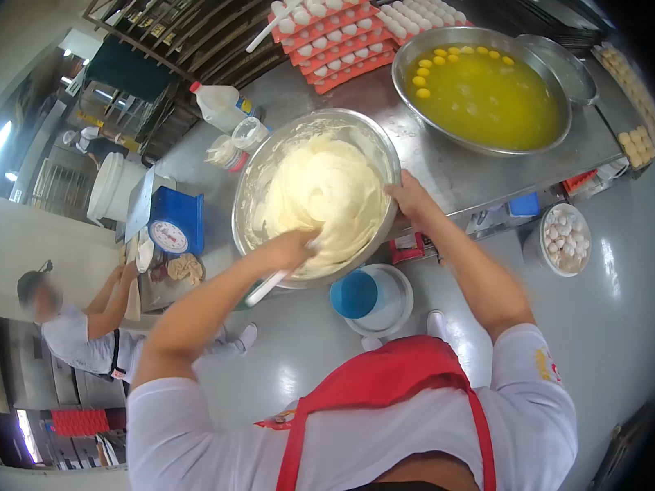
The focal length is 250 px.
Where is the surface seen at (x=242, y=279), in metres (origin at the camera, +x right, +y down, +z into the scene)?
(-0.123, 0.050, 0.349)

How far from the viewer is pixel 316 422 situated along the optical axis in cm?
19.9

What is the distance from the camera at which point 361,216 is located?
1.732 feet

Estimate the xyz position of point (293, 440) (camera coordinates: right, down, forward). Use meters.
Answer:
(-0.024, 0.172, 0.170)

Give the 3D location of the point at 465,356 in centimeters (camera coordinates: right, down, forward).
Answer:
(83.2, 63.7, 121.2)

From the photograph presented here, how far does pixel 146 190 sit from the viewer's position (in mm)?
668

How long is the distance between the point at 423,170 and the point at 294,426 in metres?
0.578

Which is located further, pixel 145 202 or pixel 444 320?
pixel 444 320

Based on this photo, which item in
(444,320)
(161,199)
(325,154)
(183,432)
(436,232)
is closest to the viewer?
(183,432)

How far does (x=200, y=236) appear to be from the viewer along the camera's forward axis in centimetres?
84.4

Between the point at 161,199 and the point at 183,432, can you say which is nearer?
the point at 183,432

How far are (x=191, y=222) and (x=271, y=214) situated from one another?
388mm

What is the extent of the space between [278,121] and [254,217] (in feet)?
1.222

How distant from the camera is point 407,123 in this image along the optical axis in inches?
23.93

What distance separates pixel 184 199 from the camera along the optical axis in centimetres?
82.5

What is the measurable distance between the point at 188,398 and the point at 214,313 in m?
0.131

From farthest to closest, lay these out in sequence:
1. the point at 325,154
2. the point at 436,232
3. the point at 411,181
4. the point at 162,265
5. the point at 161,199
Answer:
the point at 162,265, the point at 161,199, the point at 325,154, the point at 411,181, the point at 436,232

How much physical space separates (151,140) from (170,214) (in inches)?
30.77

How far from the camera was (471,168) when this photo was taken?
52.1cm

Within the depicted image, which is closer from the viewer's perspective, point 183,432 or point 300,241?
point 183,432

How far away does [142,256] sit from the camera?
0.882 meters

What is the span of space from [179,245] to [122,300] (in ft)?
1.751

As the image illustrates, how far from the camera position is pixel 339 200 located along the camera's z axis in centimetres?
53.2
